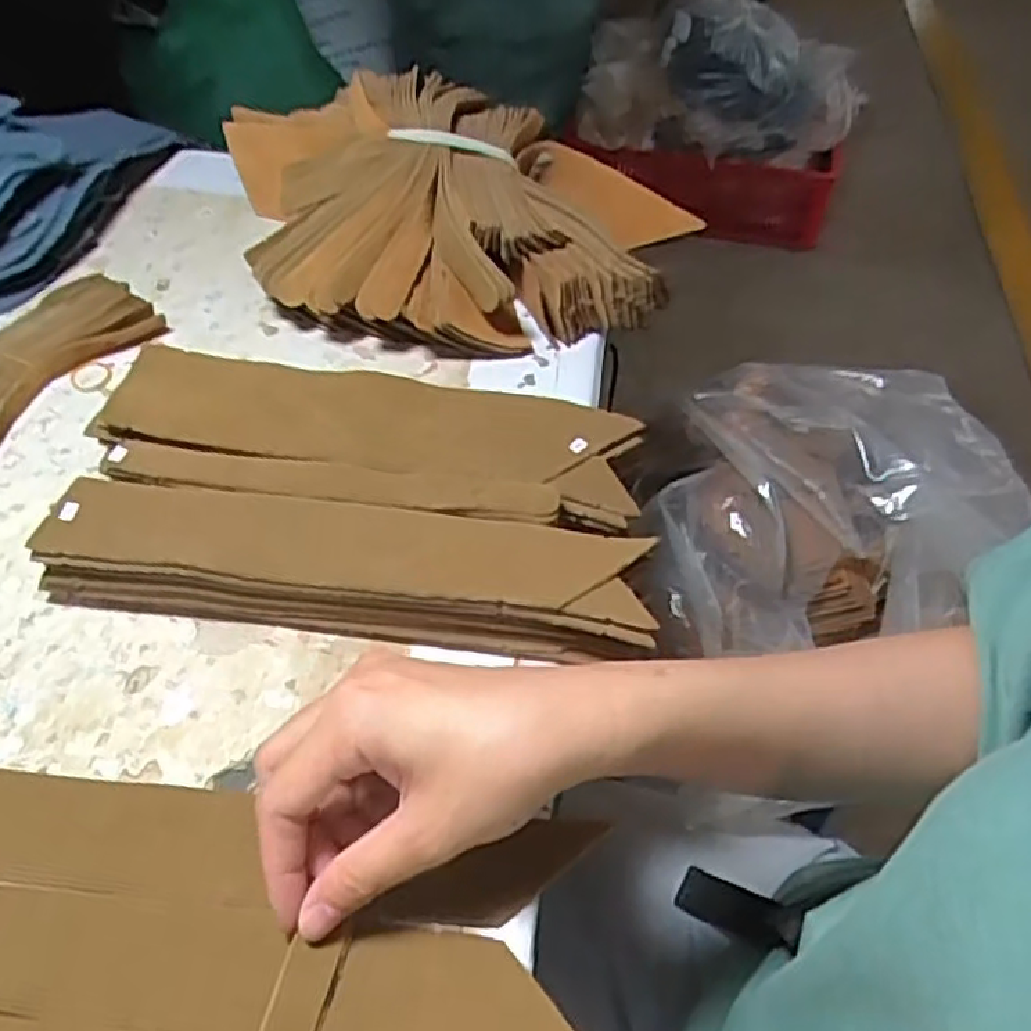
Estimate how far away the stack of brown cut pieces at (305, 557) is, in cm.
37.2
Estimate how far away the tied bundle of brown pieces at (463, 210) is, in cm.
51.6
